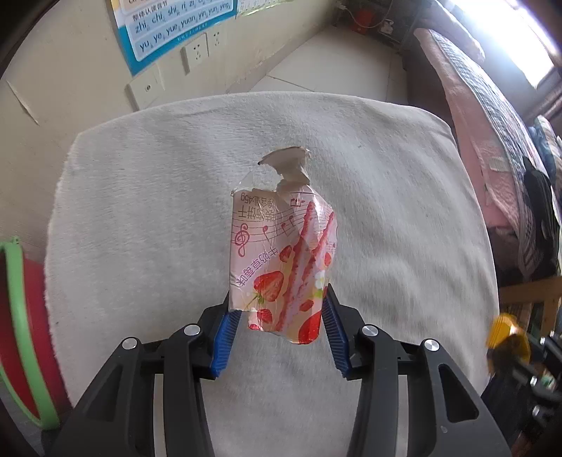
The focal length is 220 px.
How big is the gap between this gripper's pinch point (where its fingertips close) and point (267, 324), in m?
0.043

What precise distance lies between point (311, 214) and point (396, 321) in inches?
5.07

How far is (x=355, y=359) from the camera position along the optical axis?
0.215 feet

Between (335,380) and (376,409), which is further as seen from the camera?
(335,380)

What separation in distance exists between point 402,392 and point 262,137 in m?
0.270

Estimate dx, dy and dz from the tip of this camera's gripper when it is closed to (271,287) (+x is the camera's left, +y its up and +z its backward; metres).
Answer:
(0.004, 0.013, 0.038)

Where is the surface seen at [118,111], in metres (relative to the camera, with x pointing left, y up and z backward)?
(0.320, 0.247, -0.277)

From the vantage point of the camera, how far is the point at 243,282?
0.301 feet

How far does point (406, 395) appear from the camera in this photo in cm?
13.8

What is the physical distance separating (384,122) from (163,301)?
0.285m

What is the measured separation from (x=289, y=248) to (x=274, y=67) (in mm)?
1111

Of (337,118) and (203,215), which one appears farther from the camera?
(337,118)

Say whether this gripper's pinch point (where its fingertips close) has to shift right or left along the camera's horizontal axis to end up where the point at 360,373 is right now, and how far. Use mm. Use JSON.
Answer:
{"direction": "right", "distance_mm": 29}

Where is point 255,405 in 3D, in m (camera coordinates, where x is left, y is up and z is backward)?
(0.020, -0.126, -0.125)

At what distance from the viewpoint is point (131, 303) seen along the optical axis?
5.11 inches

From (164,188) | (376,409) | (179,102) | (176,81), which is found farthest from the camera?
(176,81)

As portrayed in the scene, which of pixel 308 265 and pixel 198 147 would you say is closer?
pixel 308 265

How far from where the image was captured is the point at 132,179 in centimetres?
15.3

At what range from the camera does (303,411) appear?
128 millimetres

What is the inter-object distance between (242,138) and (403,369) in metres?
0.197

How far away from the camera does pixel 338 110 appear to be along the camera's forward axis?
0.662ft

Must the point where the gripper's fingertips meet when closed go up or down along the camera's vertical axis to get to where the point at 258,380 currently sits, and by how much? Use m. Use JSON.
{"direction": "down", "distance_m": 0.069}

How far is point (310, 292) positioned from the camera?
0.089 metres

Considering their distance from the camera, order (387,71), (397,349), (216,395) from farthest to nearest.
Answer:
(387,71) > (216,395) > (397,349)

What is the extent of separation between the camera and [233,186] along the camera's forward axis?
16.4 cm

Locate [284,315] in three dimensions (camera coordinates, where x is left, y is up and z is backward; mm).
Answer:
(-1, -33, -87)

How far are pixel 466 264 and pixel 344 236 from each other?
0.169m
